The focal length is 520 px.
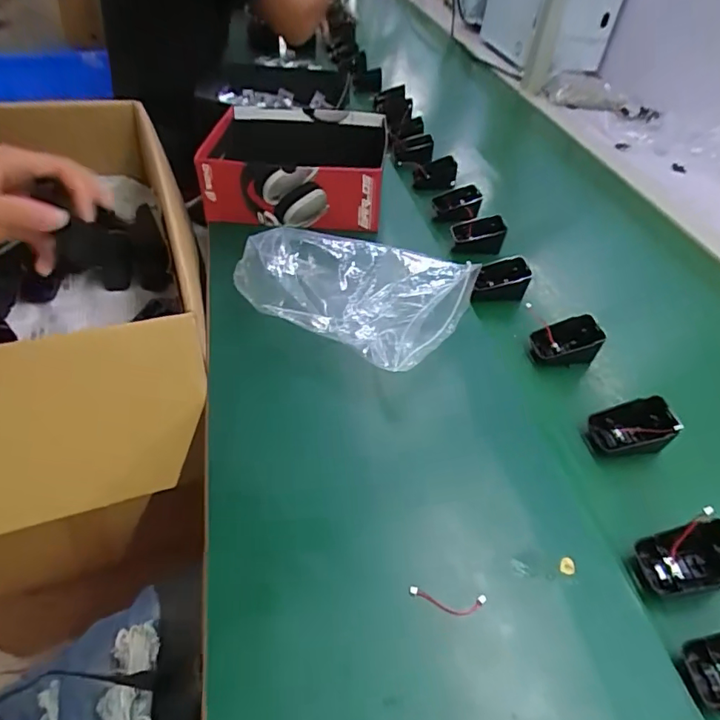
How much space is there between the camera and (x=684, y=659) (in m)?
0.349

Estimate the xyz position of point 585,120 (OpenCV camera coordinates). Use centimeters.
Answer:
(51.7, -55.0, 119.6)

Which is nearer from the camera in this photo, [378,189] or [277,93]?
[378,189]

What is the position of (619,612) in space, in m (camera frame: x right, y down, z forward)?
(0.182, 0.177, 0.365)

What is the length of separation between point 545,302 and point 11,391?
1.877ft

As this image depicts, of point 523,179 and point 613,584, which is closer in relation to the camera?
point 613,584

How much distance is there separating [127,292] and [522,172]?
36.13 inches

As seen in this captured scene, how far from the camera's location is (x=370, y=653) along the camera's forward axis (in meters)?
0.339

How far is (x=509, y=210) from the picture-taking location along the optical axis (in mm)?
1152

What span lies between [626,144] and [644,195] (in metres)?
0.132

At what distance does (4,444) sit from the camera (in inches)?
19.26

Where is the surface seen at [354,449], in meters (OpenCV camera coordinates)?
(-0.006, 0.095, 0.554)

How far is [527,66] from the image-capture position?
1.341 m

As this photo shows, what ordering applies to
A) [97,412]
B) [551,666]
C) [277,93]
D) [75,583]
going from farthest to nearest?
[277,93]
[75,583]
[97,412]
[551,666]

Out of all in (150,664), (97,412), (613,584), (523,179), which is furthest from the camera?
(523,179)

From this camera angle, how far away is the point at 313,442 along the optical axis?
0.560m

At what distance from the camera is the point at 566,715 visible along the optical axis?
320 millimetres

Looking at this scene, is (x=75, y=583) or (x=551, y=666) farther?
(x=75, y=583)

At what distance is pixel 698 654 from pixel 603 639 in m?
0.062

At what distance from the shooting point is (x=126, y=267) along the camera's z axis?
2.159ft

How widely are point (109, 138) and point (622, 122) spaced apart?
3.379 ft

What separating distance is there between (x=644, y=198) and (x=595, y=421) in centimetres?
85.2

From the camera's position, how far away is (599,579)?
0.382 meters
